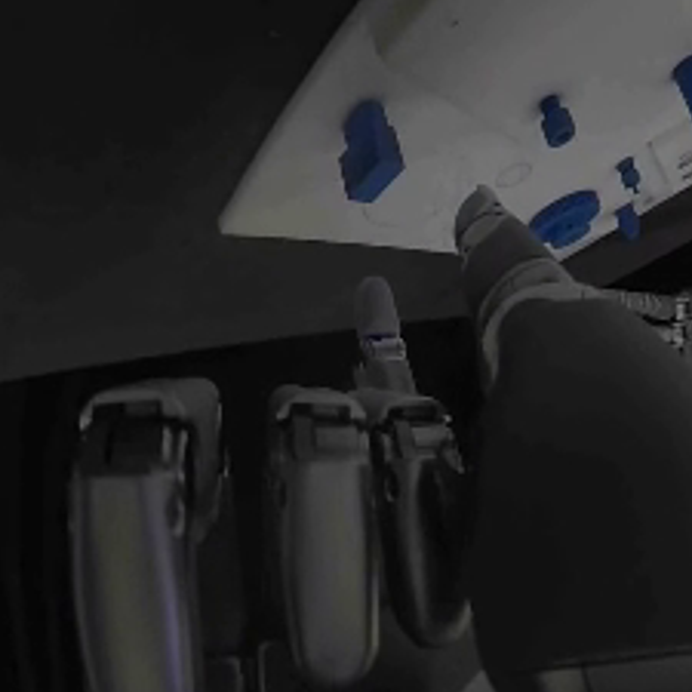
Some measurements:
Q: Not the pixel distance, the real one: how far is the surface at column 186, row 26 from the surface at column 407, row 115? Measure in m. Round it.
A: 0.09
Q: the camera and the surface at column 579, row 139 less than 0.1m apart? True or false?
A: False
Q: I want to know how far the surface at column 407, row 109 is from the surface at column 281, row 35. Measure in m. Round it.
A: 0.06
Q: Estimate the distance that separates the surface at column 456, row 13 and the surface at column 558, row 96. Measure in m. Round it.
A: 0.07
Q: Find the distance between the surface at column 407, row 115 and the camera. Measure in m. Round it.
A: 0.16
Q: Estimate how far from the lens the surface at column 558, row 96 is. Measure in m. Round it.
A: 0.14
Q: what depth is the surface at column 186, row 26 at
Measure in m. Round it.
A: 0.11
